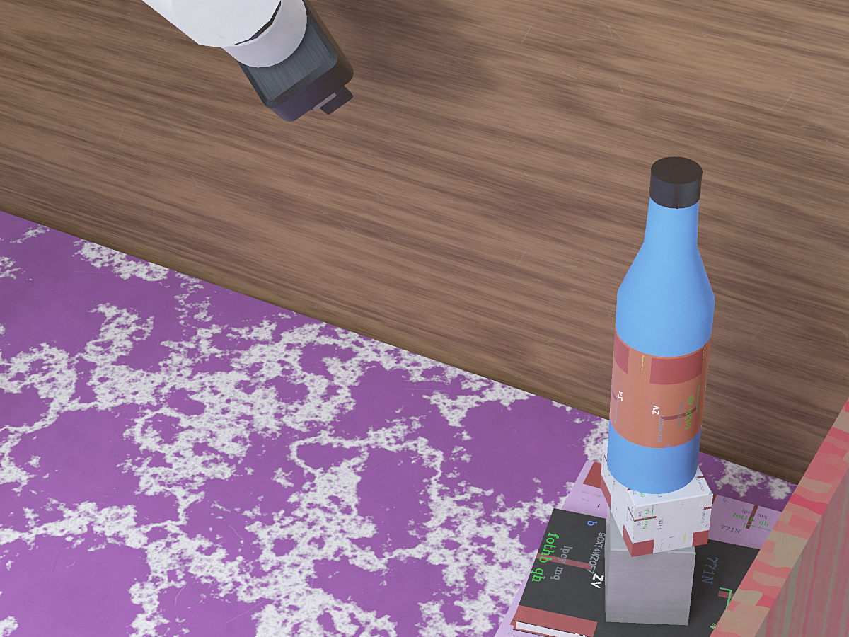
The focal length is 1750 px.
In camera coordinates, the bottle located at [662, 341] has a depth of 1.07 m.
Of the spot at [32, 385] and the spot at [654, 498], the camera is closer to the spot at [654, 498].
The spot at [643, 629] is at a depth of 1.21 m.
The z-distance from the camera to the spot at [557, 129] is 1.29 m.
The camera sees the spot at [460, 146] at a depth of 1.34 m.
